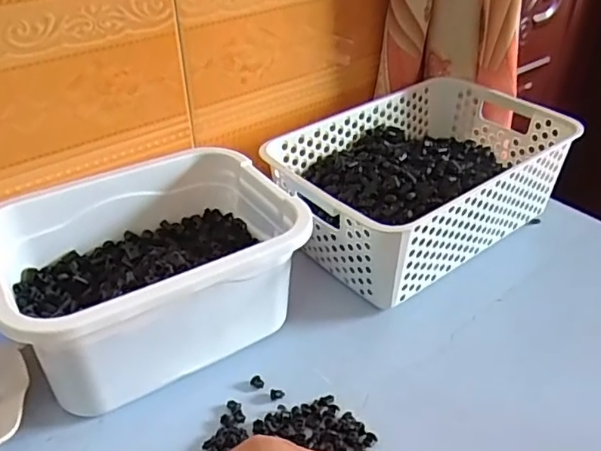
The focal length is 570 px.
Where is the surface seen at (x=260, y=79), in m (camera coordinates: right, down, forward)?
(-0.043, -0.156, 0.615)

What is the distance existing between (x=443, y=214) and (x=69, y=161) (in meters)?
0.343

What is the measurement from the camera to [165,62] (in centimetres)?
54.1

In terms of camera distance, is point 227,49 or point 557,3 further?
point 557,3

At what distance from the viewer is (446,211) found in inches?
20.01

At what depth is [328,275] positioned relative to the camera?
59.6cm

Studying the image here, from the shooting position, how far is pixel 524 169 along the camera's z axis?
566mm

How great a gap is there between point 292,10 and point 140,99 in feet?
0.614

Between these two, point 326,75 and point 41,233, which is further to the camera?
point 326,75

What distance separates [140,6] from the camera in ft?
1.647

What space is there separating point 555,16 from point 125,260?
1.060 metres

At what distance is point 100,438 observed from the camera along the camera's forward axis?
447 millimetres

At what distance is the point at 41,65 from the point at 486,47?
1.555ft

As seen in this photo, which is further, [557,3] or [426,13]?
[557,3]

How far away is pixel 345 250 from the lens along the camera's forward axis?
545 millimetres

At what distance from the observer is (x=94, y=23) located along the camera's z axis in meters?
0.485

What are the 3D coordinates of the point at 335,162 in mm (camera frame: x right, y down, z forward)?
(39, -71, 642)

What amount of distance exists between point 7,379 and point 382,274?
32.9 centimetres

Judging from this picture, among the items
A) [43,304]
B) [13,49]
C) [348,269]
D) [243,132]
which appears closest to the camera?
[13,49]

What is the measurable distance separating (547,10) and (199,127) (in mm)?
902

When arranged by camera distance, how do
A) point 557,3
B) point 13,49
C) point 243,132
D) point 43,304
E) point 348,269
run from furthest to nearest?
point 557,3 > point 243,132 > point 348,269 > point 43,304 > point 13,49

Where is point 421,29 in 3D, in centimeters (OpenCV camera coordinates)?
(13.9, -22.5, 65.4)

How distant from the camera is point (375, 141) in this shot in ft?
2.190
